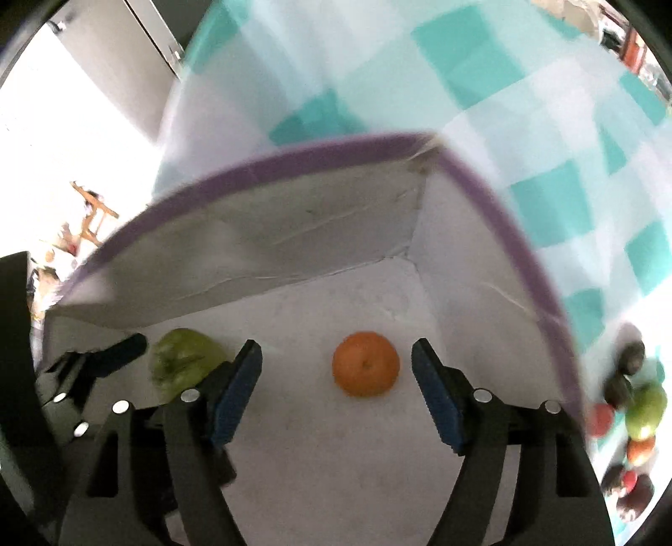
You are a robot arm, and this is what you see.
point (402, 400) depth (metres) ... 0.159
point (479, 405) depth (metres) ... 0.065
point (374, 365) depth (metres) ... 0.150
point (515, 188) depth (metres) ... 0.160
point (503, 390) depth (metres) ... 0.121
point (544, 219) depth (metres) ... 0.163
